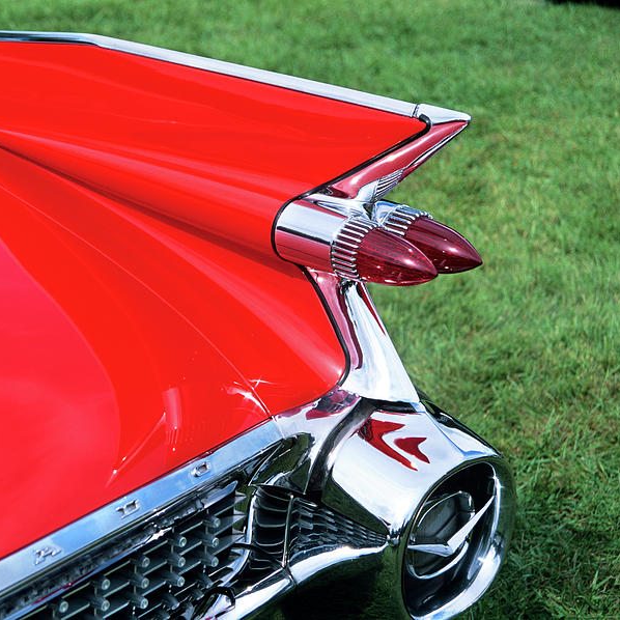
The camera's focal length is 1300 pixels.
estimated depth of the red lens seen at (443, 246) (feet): 5.8
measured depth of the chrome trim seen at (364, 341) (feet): 6.1
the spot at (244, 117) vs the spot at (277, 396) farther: spot at (244, 117)
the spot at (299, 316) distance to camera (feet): 6.1
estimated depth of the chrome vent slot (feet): 6.0
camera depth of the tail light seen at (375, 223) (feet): 5.8
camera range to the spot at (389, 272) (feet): 5.6
